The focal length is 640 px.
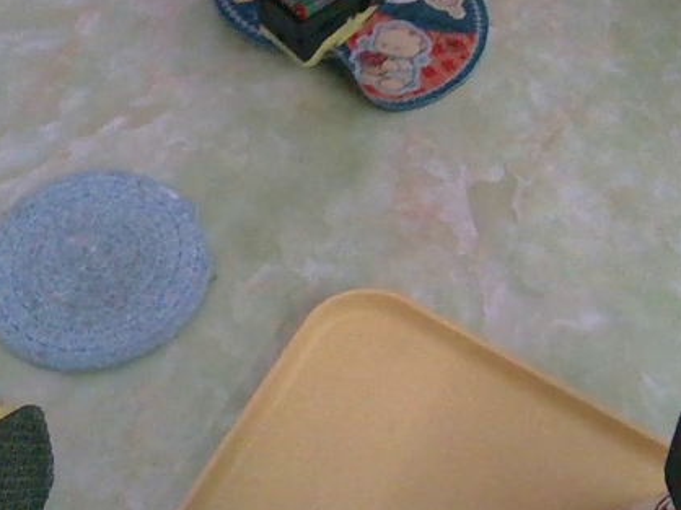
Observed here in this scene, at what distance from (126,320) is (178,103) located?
0.135 metres

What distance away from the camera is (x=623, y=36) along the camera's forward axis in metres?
0.419

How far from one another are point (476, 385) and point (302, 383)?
79mm

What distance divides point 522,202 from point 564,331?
0.075 m

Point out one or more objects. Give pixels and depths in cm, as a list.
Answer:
- blue-grey woven coaster (96,269): 30.6 cm

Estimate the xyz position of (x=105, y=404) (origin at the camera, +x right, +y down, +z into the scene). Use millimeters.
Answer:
(-101, 64, 282)

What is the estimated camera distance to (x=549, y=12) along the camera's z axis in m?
0.426

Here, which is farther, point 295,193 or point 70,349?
point 295,193

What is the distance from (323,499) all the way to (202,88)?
234 mm

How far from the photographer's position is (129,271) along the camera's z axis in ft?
1.007

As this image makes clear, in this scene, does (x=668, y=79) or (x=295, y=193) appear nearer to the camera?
(x=295, y=193)

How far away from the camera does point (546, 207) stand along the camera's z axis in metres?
0.348

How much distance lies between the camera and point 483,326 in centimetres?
31.2

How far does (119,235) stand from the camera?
315 millimetres

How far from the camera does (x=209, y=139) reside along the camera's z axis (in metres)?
0.354

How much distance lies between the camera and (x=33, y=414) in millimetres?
94

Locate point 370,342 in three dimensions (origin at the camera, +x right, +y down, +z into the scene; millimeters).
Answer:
(14, 40, 299)

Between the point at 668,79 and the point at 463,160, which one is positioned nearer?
the point at 463,160
